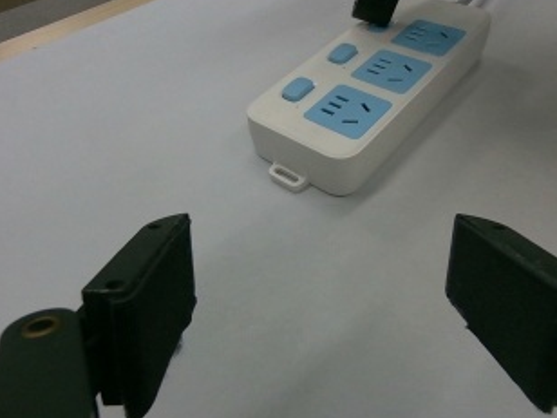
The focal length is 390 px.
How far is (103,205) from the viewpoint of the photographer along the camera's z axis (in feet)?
0.71

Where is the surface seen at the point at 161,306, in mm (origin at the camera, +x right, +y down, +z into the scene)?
(-23, 20, 80)

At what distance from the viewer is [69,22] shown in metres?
0.39

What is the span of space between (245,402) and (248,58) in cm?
24.1

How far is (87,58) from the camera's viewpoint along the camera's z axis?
33.0cm

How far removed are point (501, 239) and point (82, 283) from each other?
0.582ft

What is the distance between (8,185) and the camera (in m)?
0.24

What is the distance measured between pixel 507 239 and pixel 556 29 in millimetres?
281

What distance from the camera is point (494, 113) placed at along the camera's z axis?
0.23 meters

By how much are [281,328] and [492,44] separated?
0.25 meters

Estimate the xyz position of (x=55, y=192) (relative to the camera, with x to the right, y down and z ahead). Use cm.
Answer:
(-12.9, -0.9, 22.9)

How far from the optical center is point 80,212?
0.22 m

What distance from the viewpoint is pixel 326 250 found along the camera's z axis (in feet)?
0.59

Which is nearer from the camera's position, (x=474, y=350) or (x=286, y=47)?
(x=474, y=350)

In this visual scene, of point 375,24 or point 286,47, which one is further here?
point 286,47

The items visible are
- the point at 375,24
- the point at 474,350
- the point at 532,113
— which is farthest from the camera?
the point at 375,24

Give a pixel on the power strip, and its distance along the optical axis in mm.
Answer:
(377, 104), 198 mm

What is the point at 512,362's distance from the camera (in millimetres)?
76
